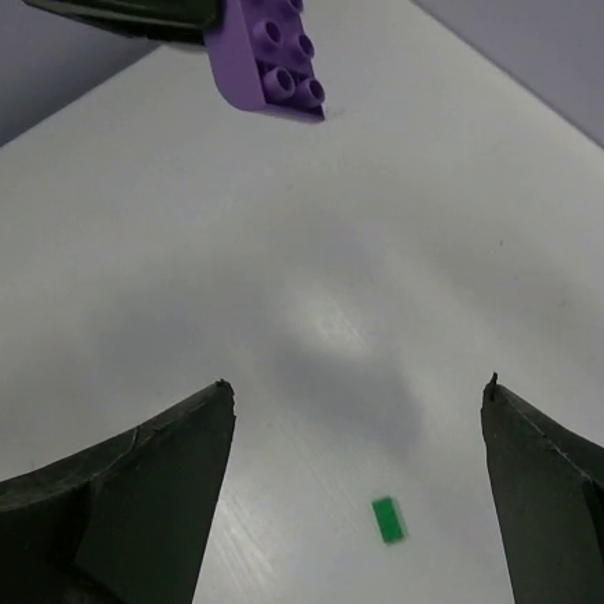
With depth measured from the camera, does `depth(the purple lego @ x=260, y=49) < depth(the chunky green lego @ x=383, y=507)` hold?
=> Yes.
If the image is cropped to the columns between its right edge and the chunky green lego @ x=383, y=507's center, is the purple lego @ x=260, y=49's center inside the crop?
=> No.
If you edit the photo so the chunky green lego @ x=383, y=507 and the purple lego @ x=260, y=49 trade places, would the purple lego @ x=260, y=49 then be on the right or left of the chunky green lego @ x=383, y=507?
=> Right.
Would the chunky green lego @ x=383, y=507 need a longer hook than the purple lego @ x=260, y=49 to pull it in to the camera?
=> Yes.
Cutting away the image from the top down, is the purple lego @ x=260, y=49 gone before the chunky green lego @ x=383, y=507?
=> Yes.
